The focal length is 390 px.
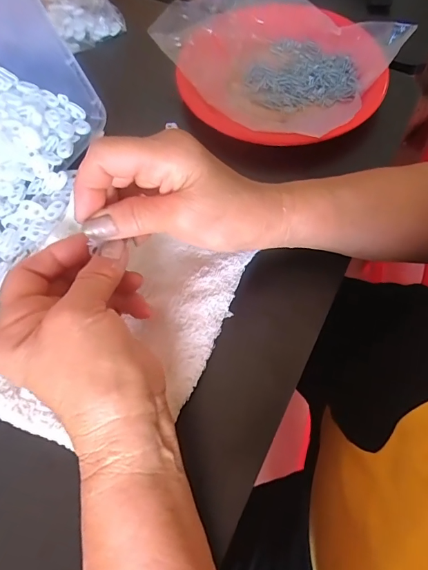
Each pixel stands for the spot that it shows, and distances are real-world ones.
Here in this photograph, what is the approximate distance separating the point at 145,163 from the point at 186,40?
0.906 ft

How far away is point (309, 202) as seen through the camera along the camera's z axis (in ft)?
0.86

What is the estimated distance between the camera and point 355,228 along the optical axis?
0.28 meters

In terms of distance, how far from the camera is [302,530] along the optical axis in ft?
1.52

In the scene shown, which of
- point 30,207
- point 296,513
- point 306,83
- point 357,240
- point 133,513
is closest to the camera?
point 133,513

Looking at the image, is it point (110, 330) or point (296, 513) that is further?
point (296, 513)

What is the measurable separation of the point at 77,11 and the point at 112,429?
0.53 m

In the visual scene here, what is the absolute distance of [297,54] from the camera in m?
0.44

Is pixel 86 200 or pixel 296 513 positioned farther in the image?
pixel 296 513

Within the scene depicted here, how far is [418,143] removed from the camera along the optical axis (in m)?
1.25

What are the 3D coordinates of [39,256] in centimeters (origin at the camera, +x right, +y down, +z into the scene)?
(-10.5, -1.9, 25.1)

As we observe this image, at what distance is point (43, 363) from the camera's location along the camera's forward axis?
0.691 feet

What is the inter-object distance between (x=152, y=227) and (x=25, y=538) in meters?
0.24

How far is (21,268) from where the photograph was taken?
9.61 inches

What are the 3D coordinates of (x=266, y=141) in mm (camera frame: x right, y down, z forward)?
(52, -144, 373)

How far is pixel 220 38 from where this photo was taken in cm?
42.6

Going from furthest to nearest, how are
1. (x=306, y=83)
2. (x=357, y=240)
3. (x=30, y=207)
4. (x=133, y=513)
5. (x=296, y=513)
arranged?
(x=296, y=513), (x=306, y=83), (x=30, y=207), (x=357, y=240), (x=133, y=513)

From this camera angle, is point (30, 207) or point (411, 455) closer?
point (411, 455)

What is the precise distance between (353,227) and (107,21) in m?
0.43

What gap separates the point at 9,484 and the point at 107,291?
0.18 meters

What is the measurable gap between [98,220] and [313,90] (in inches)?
12.01

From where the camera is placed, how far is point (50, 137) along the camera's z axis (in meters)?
0.40

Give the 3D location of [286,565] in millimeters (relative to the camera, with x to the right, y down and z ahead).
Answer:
(78, 283, 437)
